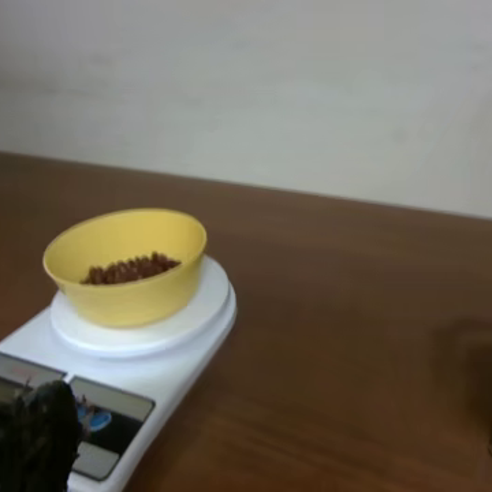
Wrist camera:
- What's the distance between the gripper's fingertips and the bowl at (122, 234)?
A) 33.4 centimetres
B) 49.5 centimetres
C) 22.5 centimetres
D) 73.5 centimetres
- A
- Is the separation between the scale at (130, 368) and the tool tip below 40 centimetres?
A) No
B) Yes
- B
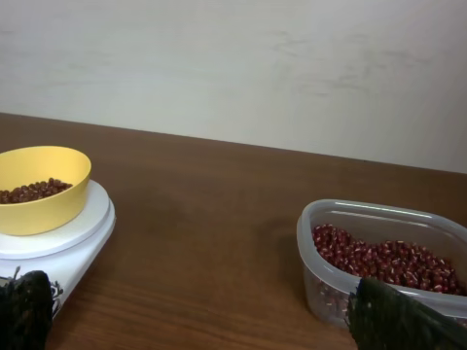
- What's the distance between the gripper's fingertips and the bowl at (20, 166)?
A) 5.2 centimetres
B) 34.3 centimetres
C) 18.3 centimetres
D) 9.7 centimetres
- B
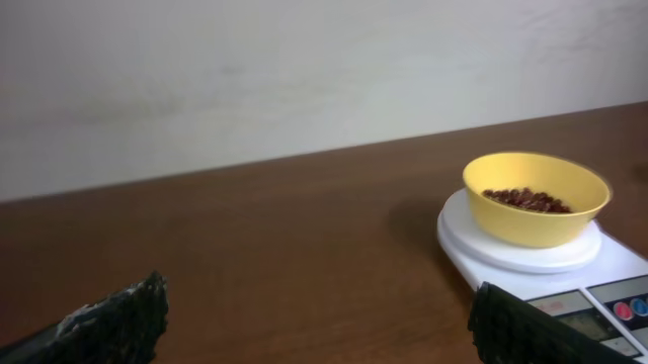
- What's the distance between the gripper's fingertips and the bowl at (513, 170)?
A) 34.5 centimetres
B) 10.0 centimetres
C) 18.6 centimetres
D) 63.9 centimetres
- A
